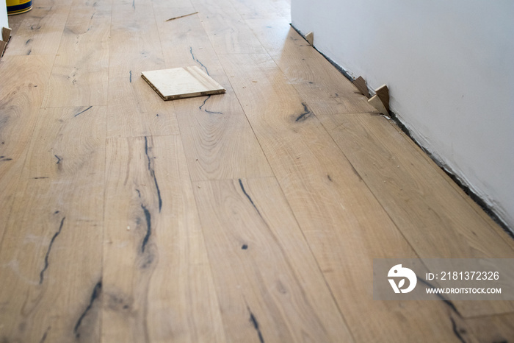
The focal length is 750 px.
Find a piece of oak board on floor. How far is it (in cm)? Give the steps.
Position in the image: (181, 82)
Endpoints: (141, 76), (224, 88)
Size in pixels = sqrt((224 - 141)^2 + (88 - 76)^2) = 84 px
True size ≈ 27.0 cm
Depth = focal length * true size / size in pixels = 750 * 27.0 / 84 = 241.1 cm
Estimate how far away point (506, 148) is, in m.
1.787
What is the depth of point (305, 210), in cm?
182.7
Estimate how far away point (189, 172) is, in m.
1.943
